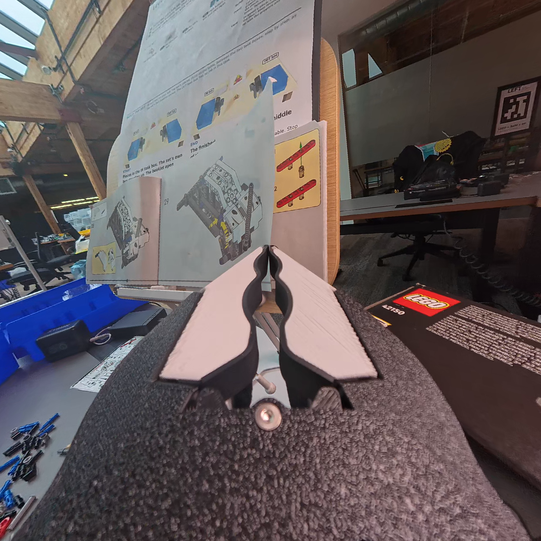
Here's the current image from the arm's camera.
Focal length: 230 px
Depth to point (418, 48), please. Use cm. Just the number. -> 246.3
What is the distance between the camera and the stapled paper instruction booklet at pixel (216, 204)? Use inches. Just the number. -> 8.5
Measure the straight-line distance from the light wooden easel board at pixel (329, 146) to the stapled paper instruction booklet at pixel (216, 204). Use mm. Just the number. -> 110
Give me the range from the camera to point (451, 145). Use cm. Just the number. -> 175.7
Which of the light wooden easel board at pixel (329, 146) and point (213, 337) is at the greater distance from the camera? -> light wooden easel board at pixel (329, 146)
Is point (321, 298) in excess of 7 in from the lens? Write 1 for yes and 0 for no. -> 0
